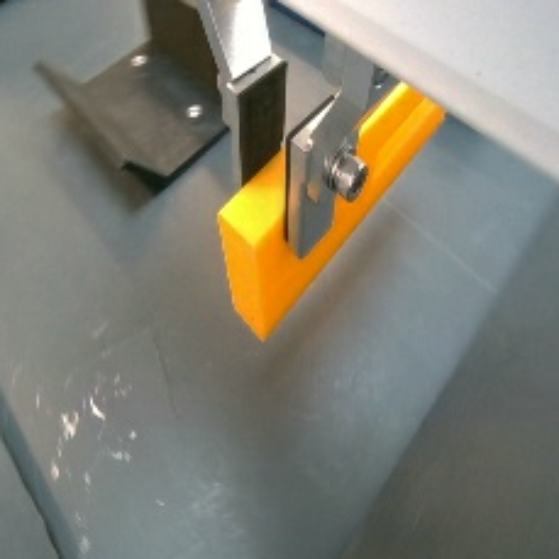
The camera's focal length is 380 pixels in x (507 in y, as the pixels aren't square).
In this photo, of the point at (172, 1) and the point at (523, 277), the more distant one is the point at (172, 1).
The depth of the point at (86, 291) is 23.9 cm.
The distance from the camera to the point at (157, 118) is 29.9 cm.
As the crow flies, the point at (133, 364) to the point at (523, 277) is 23.5 cm.
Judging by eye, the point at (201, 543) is 18.1 cm from the camera.
